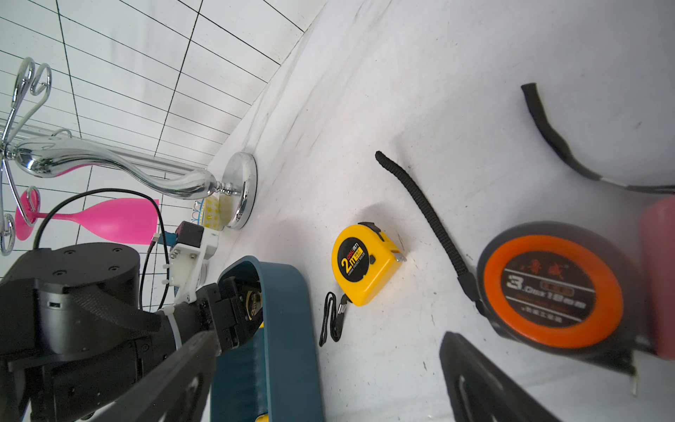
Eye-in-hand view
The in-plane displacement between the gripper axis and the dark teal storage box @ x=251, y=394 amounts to 4.3 inches to the left and 10.7 inches down.
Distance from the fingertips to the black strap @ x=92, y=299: 6.5 inches.
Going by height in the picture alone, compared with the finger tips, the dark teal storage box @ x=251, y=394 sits lower.
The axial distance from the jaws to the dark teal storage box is 4.9 inches.
